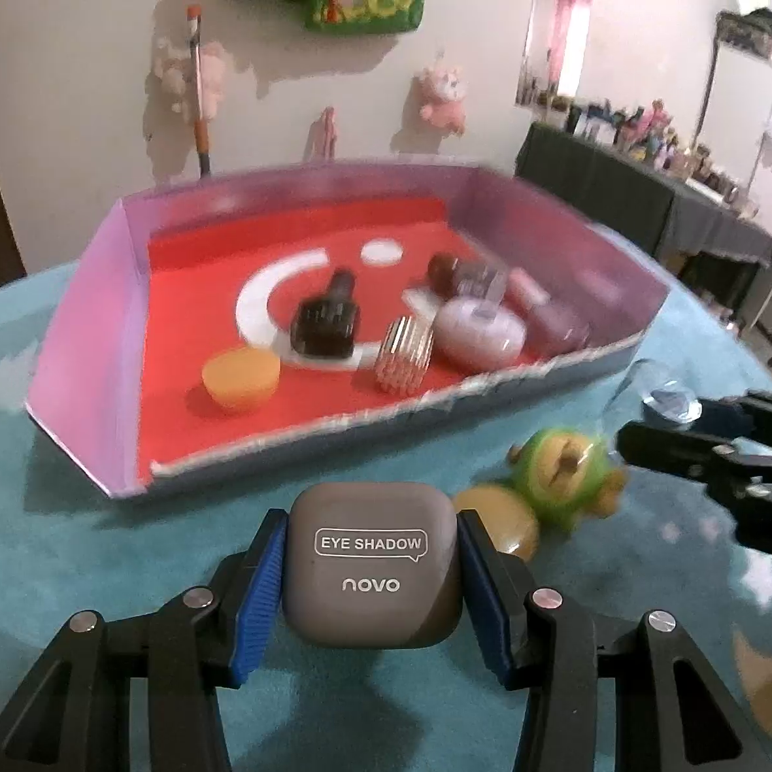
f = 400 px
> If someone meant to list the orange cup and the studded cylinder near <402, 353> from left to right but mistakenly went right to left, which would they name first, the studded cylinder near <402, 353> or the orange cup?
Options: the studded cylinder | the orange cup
the studded cylinder
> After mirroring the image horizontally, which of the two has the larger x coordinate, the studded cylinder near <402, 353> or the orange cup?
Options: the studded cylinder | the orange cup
the orange cup
